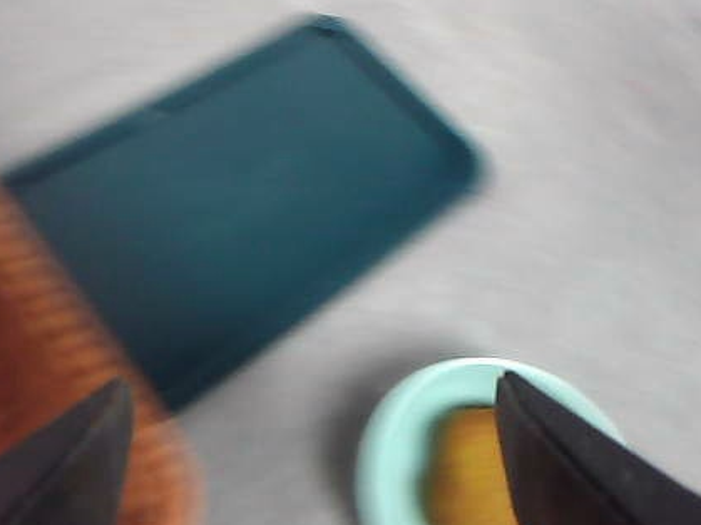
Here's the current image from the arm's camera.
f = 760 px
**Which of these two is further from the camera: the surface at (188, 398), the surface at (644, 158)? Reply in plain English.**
The surface at (644, 158), it's more distant.

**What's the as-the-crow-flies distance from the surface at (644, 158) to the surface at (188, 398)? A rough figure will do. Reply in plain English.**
That's roughly 33 cm.

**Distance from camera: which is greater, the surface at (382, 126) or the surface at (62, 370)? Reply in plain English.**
The surface at (382, 126) is farther.

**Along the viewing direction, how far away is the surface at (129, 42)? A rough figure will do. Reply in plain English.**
The surface at (129, 42) sits about 46 cm away.

